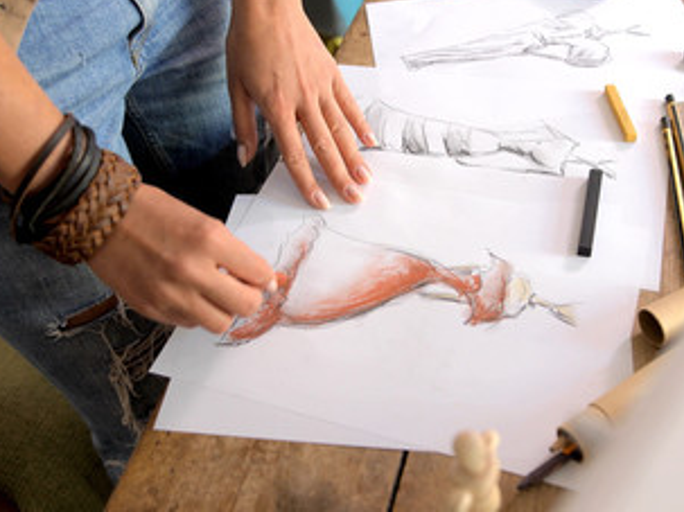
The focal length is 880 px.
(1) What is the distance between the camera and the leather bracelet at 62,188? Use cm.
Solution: 53.8
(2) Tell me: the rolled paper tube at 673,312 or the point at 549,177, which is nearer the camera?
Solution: rolled paper tube at 673,312
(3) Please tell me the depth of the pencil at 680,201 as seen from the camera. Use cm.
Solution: 62.1
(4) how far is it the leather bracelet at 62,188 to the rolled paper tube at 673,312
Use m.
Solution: 0.381
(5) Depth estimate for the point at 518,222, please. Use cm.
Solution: 62.2
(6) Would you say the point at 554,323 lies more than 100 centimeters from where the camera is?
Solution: no
